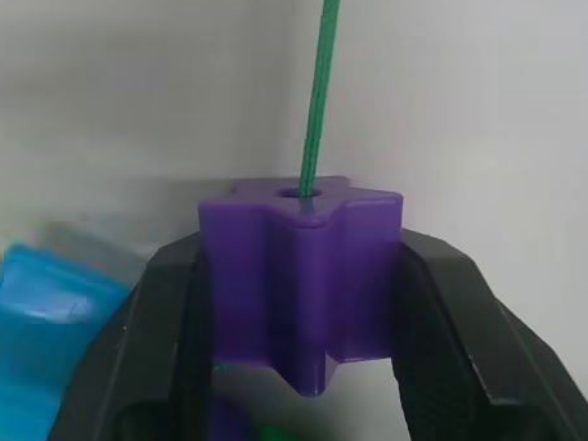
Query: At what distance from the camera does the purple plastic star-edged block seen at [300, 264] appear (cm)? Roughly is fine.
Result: 8 cm
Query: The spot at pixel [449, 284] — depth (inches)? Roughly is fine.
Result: 3 in
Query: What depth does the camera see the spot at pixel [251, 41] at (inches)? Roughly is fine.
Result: 4 in
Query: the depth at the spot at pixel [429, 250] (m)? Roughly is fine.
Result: 0.08 m
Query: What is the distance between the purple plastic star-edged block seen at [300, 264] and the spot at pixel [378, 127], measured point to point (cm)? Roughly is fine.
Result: 4 cm
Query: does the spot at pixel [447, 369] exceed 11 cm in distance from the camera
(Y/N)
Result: N
